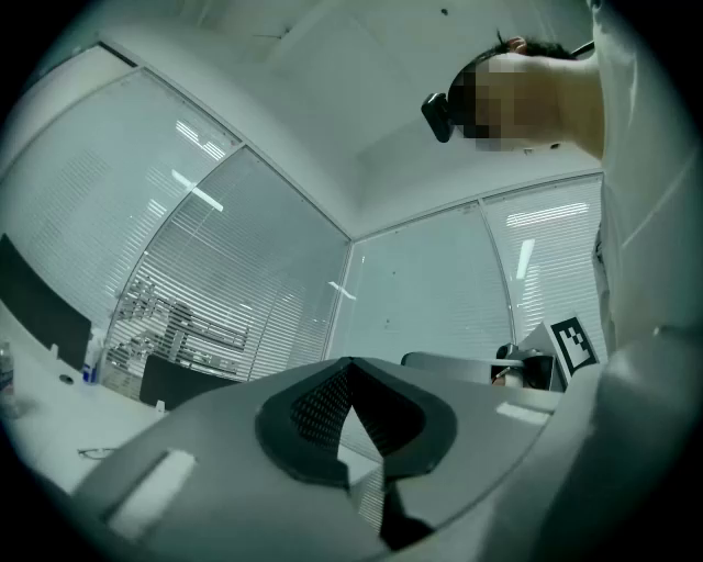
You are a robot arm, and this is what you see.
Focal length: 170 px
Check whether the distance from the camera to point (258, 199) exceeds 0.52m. Yes
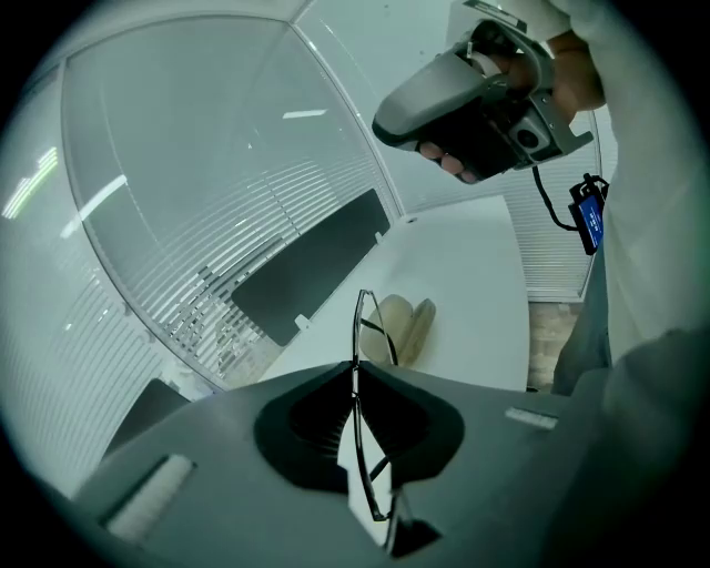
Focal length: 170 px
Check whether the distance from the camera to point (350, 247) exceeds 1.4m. No
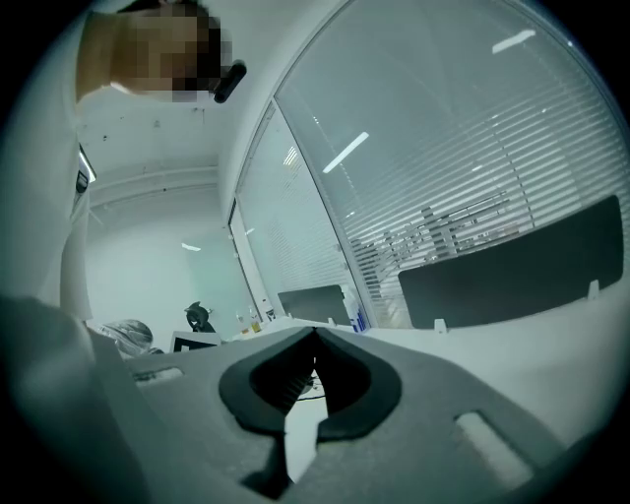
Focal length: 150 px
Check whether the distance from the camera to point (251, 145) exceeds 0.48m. Yes
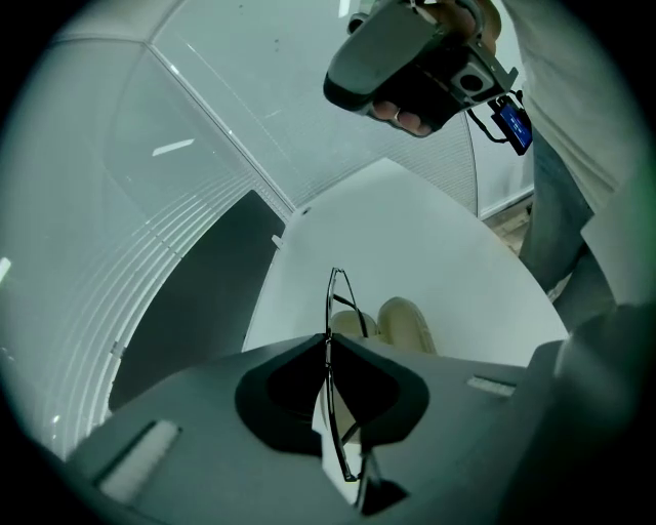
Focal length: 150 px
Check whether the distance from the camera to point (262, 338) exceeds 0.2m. Yes
